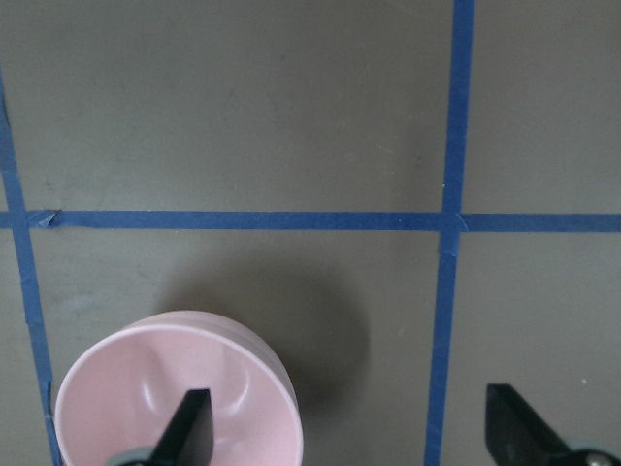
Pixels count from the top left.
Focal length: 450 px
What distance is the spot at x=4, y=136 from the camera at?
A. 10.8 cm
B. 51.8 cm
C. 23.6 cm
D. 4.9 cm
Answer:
C
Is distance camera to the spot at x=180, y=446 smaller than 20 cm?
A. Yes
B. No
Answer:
A
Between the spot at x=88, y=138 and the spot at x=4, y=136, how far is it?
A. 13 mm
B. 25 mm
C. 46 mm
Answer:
C
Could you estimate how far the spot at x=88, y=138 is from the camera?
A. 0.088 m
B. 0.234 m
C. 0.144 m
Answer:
B
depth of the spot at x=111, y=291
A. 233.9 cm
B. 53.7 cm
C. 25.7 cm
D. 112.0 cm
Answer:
C
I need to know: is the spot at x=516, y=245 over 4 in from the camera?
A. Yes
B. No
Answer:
A
